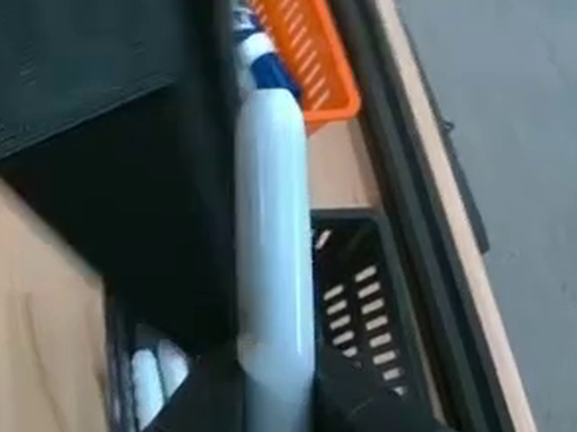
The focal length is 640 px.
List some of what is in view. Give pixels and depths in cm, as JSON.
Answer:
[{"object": "white marker", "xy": [271, 273], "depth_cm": 9.2}]

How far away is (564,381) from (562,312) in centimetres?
14.8

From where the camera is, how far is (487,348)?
29.5 centimetres

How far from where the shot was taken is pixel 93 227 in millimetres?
82

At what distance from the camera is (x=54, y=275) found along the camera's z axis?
0.862 ft

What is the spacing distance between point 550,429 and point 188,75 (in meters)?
1.376

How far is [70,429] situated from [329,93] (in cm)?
17.6

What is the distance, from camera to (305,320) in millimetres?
94

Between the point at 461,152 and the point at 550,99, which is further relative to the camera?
the point at 550,99

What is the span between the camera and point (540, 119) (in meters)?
1.628

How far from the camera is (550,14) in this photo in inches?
71.25

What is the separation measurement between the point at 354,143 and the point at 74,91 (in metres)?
0.273

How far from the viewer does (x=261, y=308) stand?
0.091 meters

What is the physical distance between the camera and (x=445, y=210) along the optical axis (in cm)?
32.2

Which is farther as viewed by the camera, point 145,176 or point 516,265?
point 516,265

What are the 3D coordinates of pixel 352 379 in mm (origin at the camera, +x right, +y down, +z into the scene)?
(9, 23, 91)

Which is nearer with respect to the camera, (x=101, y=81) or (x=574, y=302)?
(x=101, y=81)

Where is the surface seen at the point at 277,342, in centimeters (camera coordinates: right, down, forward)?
(-0.2, 1.8, 9.1)
